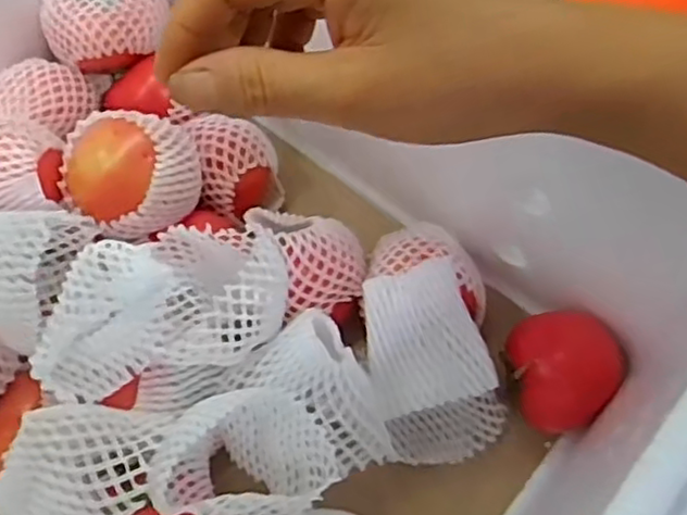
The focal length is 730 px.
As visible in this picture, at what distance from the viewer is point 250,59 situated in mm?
212

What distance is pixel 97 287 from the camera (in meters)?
0.380

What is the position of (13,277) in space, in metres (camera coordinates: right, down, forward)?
(-0.162, 0.010, 0.363)

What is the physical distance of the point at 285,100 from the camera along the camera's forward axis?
0.702 ft

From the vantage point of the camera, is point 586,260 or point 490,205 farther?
point 490,205

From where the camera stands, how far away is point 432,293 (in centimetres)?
41.5

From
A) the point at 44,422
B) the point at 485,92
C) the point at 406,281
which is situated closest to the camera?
the point at 485,92

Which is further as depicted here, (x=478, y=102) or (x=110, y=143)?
(x=110, y=143)

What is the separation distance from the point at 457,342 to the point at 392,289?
0.156 feet

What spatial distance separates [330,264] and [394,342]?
0.066 m

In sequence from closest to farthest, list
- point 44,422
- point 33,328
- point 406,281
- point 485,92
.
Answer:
point 485,92, point 44,422, point 33,328, point 406,281

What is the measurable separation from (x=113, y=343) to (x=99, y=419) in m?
0.045

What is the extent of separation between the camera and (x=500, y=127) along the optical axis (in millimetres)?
218

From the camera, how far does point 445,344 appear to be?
414 millimetres

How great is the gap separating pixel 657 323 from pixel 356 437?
0.550 feet

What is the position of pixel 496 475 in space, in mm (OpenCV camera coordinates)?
(95, 136, 454)

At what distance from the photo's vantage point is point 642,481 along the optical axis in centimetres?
21.8

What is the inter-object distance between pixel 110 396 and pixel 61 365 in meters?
0.029

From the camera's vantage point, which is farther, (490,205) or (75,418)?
(490,205)

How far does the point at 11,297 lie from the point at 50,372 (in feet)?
0.140

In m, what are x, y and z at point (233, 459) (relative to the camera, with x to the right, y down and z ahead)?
(-0.062, 0.114, 0.414)

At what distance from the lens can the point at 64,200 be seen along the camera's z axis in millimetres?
447

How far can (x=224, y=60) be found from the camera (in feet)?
0.706
